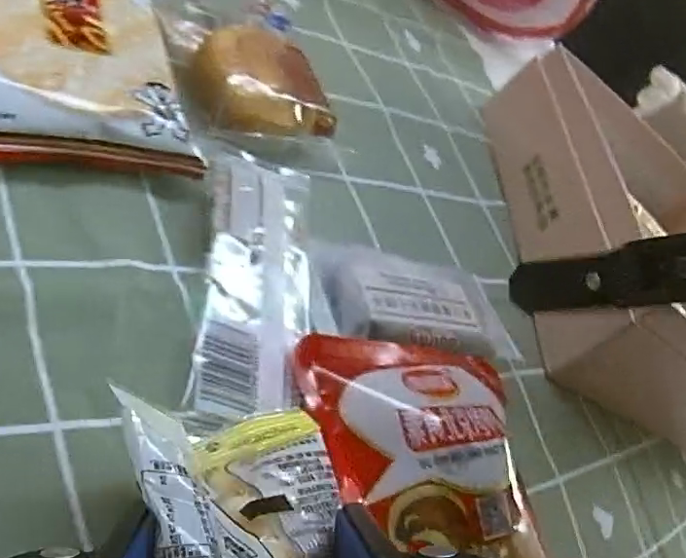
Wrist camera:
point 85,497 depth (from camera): 6.2 inches.
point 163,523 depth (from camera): 5.0 inches.
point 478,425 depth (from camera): 9.1 inches.
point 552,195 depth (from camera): 14.2 inches.
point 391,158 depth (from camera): 13.3 inches.
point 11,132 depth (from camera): 7.5 inches.
